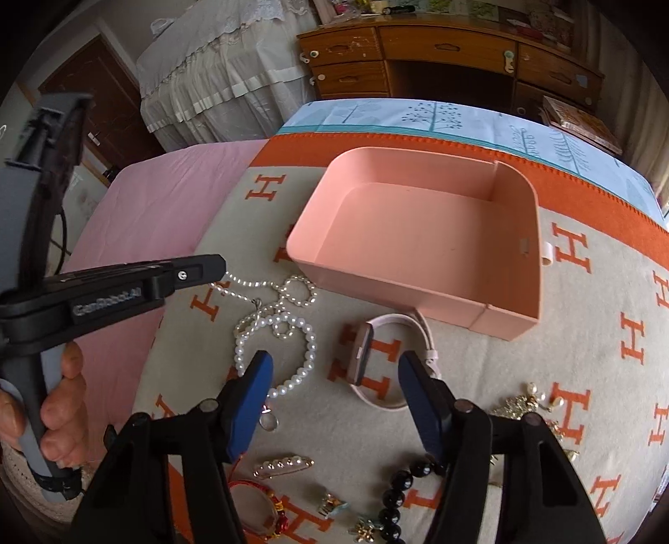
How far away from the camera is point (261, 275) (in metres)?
0.237

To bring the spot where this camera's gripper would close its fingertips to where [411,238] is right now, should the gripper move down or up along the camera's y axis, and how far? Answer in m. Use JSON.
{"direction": "up", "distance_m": 0.079}

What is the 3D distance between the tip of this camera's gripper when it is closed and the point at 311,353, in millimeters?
68

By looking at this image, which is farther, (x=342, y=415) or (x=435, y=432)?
(x=342, y=415)

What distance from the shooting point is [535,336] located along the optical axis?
0.147 metres

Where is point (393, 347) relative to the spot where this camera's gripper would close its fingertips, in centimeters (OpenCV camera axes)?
(4.0, 0.6, 4.9)

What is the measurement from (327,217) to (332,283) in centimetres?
7.0

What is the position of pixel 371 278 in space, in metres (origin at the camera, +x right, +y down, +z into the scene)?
(0.022, -0.006, 0.153)

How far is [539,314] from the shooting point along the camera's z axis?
0.364 feet

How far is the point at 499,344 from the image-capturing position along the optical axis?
0.155 meters

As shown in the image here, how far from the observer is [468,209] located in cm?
20.3

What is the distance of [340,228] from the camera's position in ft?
0.754

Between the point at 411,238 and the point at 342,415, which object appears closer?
the point at 342,415

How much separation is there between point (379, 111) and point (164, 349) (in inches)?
16.85

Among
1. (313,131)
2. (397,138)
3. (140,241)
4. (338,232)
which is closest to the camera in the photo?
(338,232)

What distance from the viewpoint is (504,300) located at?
0.533 feet

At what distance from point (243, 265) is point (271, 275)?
0.039 m

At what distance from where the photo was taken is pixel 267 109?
1.002m

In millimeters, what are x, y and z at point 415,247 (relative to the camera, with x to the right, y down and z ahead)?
(66, -34, 202)

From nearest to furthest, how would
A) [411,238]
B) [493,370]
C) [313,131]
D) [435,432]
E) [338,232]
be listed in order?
1. [435,432]
2. [493,370]
3. [411,238]
4. [338,232]
5. [313,131]

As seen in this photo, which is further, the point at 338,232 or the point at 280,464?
the point at 338,232

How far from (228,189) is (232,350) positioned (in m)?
0.458

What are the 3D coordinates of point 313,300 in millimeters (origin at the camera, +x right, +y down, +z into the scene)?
(-18, 10, 210)

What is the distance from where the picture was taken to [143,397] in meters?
0.222

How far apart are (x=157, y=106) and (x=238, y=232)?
191.2 cm

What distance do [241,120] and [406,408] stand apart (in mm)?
1477

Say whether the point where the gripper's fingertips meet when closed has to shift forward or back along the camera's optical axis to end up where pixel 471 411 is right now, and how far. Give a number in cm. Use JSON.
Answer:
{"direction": "back", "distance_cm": 6.2}
